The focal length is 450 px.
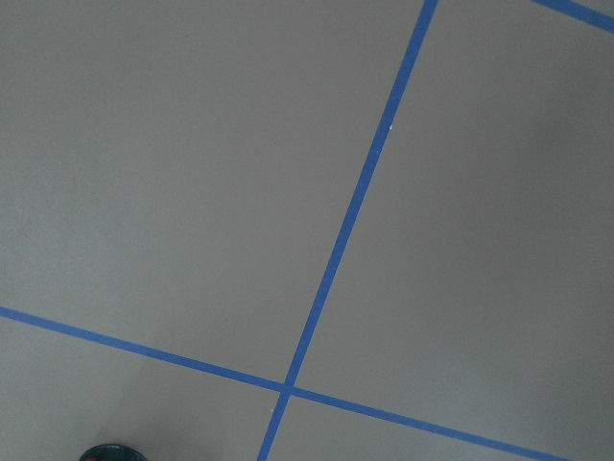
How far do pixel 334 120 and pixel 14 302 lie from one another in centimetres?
34.3

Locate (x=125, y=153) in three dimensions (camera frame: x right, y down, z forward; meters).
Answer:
(-0.155, -0.068, 0.379)

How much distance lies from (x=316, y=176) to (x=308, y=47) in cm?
10.3

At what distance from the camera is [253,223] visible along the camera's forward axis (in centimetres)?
39.8

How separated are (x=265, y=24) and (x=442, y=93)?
153 mm

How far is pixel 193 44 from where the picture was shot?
1.161 ft

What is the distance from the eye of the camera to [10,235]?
0.402 metres

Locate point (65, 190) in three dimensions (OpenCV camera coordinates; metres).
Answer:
(-0.211, -0.037, 0.389)

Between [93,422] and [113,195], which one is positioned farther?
[93,422]

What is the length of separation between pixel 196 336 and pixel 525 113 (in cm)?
35.7

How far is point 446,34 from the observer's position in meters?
0.352

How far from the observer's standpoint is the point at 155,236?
40.2cm

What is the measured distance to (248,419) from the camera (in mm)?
461

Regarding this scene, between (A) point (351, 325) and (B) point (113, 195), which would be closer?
(B) point (113, 195)

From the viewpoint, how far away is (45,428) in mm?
464

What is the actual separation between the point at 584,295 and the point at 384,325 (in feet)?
0.625

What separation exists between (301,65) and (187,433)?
38.1 cm

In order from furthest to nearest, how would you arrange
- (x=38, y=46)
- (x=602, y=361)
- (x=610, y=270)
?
(x=602, y=361) → (x=610, y=270) → (x=38, y=46)

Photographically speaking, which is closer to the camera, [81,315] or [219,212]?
[219,212]

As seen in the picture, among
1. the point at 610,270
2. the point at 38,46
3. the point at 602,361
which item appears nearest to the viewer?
the point at 38,46

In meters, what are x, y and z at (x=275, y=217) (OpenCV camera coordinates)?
(-0.028, -0.013, 0.397)

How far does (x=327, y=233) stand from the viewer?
1.317 feet

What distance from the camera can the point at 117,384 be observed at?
44.9cm
